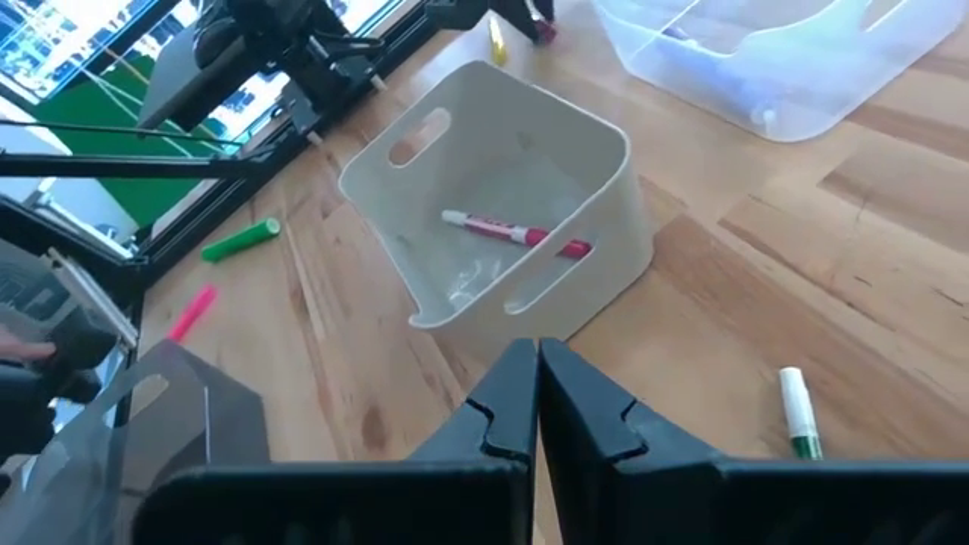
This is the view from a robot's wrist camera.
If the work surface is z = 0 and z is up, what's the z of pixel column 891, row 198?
about 0.0 centimeters
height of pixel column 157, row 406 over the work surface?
about 4.9 centimeters
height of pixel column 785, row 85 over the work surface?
about 4.6 centimeters
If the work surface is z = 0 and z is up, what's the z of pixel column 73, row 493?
about 4.9 centimeters
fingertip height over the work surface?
about 14.8 centimeters
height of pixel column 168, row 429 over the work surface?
about 2.8 centimeters
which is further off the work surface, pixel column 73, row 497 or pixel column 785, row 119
pixel column 73, row 497
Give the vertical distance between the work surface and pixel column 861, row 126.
about 0.0 centimeters
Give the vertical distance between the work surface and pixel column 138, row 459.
about 2.7 centimeters
